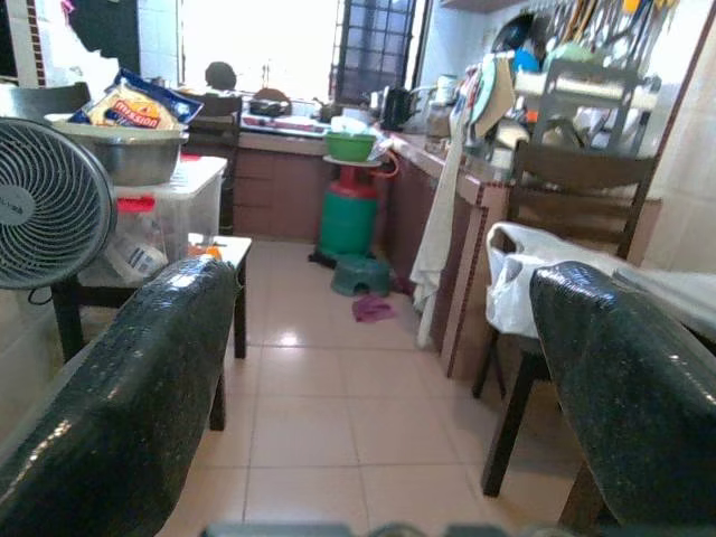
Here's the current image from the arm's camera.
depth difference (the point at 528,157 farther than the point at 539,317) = 107.7 cm.
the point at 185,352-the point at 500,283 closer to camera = The point at 185,352.
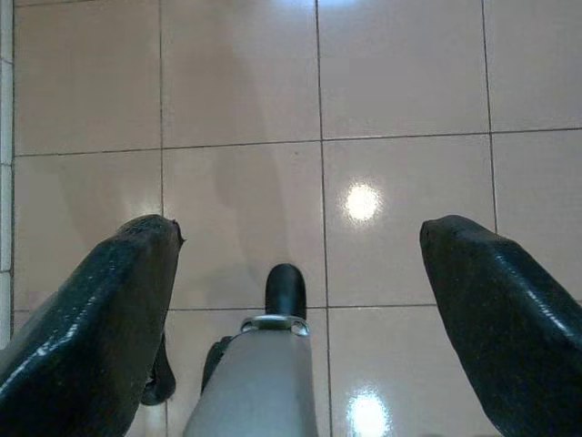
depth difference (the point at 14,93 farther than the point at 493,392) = 62.8 cm.
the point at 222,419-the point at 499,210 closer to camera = The point at 222,419.
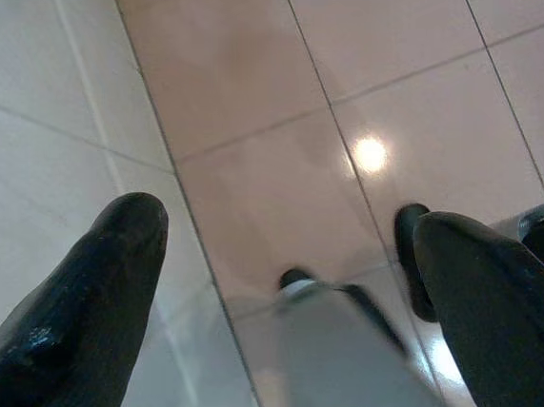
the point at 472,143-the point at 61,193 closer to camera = The point at 61,193.
